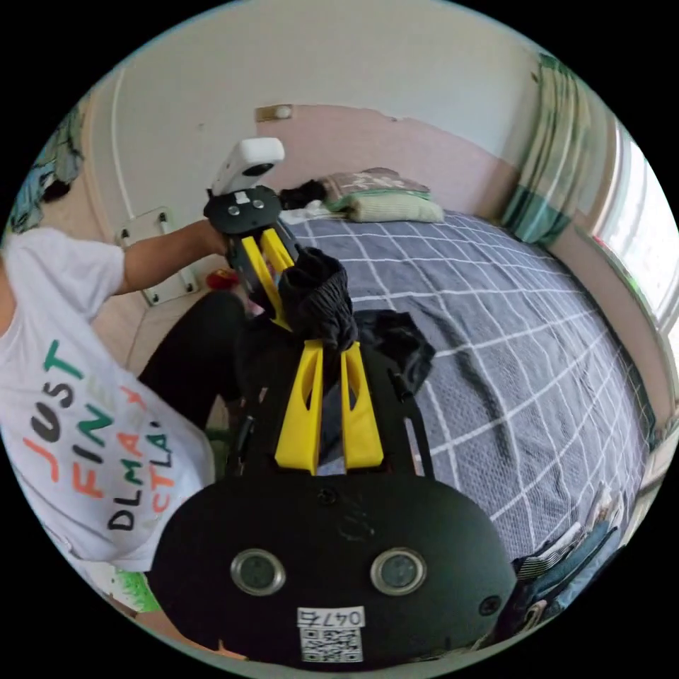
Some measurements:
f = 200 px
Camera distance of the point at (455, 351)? Around 410mm.
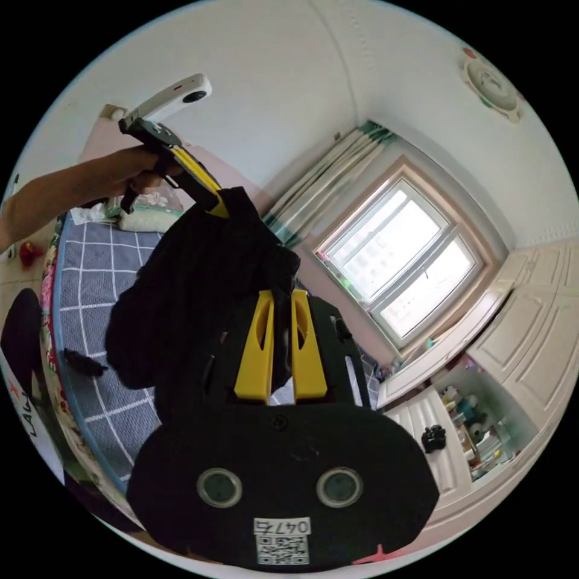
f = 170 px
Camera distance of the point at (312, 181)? Around 1574mm.
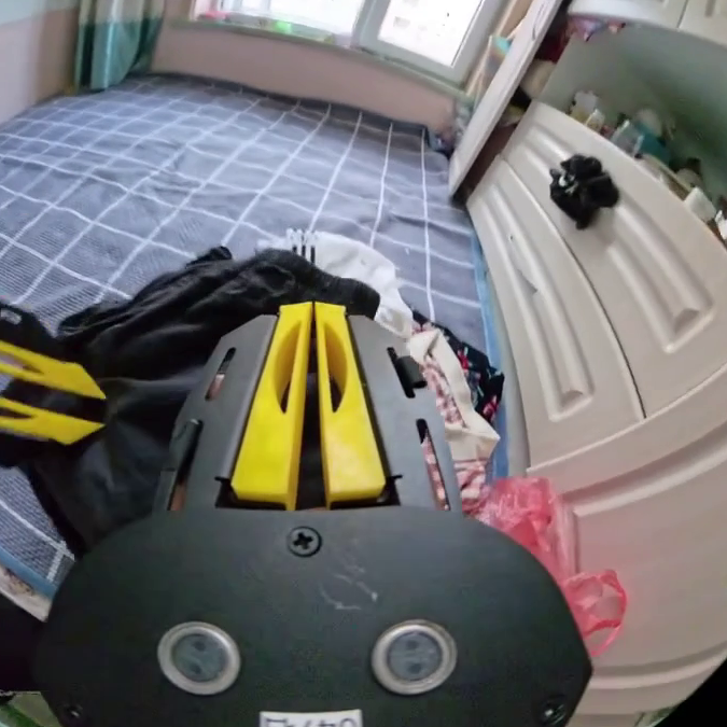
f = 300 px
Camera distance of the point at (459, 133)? Around 1178mm.
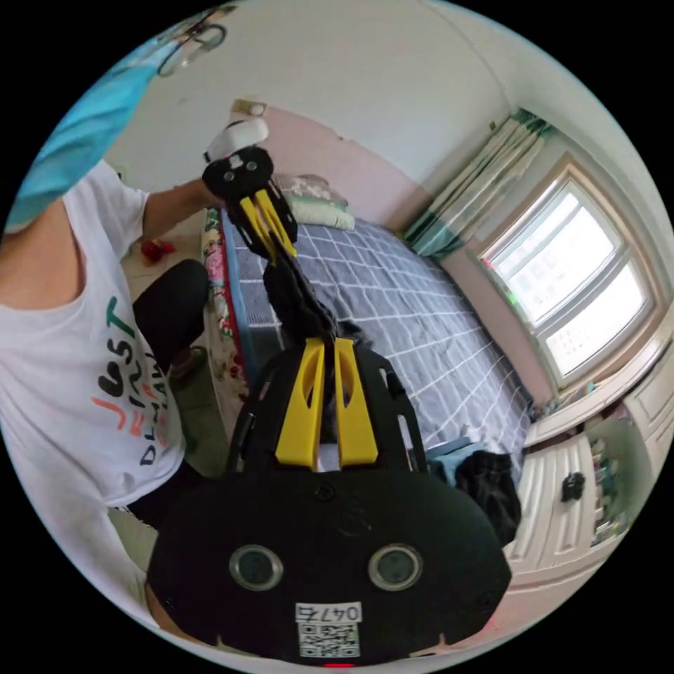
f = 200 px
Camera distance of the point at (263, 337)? Around 542mm.
